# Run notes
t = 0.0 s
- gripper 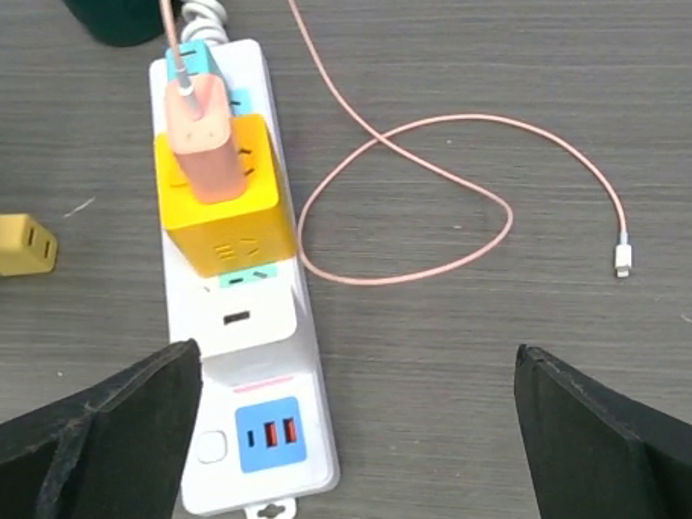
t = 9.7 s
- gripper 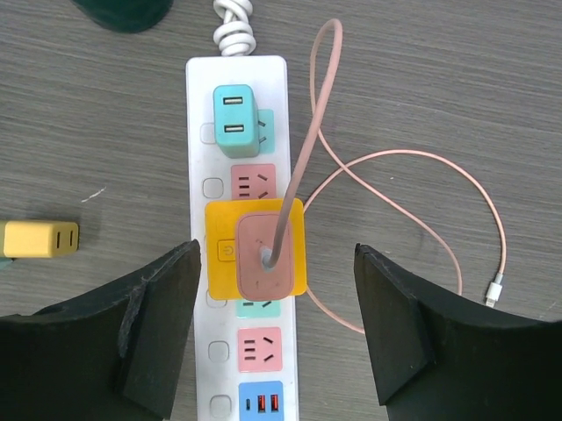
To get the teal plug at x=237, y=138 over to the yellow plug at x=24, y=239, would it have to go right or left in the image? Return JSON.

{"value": "left"}

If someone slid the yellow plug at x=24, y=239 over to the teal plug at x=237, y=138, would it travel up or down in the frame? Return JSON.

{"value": "up"}

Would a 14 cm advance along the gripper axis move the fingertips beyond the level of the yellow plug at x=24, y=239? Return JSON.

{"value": true}

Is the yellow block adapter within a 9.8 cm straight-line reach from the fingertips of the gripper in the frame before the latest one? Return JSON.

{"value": false}

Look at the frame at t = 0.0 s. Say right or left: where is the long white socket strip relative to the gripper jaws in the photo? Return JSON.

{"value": "left"}

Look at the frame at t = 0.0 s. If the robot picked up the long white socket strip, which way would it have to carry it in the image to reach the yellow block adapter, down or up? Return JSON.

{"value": "up"}

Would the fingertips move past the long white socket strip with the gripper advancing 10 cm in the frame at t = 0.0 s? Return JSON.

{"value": true}

